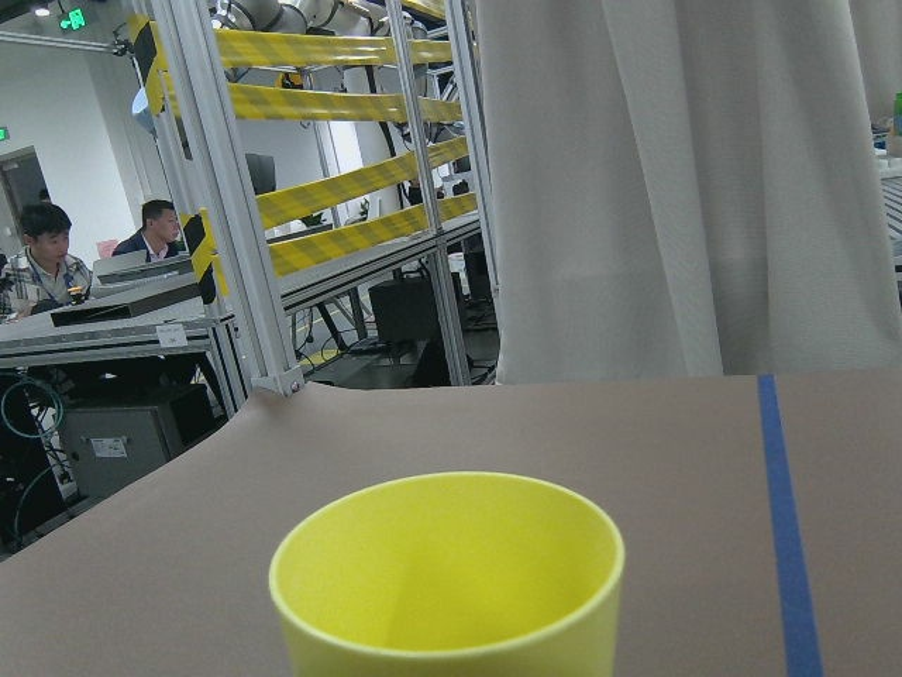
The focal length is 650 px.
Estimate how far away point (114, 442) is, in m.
2.01
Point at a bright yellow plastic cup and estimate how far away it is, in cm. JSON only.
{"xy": [446, 574], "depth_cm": 18.5}
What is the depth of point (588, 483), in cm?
35.2
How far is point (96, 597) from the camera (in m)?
0.33
